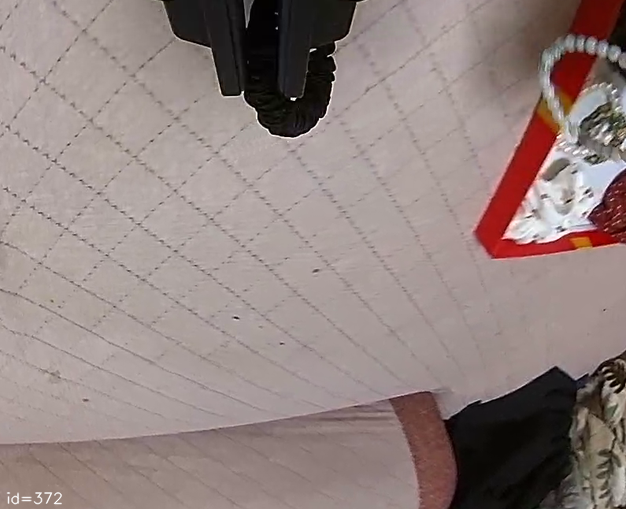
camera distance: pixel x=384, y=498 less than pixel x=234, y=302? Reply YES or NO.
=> NO
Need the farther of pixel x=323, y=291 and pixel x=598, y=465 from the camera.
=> pixel x=598, y=465
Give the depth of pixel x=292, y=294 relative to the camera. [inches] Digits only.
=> 15.0
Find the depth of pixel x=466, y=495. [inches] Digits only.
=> 25.4
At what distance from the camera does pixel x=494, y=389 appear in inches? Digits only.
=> 27.7
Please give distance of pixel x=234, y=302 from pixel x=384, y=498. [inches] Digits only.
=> 15.3
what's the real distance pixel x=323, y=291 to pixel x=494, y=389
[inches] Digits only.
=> 17.9
